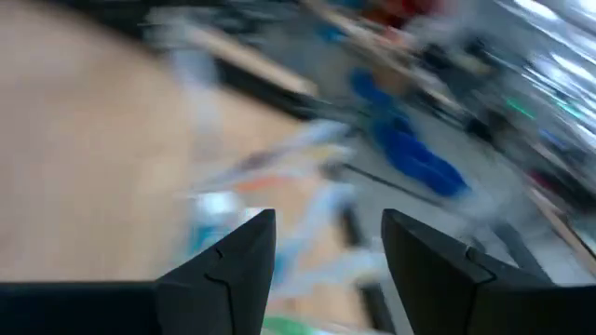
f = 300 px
- direct distance the surface at <415, 181>–the surface at <38, 161>: 317 cm
- nearest pick (the surface at <539, 60>, the surface at <415, 181>): the surface at <415, 181>
- range to the surface at <38, 161>: 28 cm
- the surface at <253, 239> range from camera: 8 cm
- farther from lens, the surface at <247, 179> or the surface at <474, 140>: the surface at <474, 140>
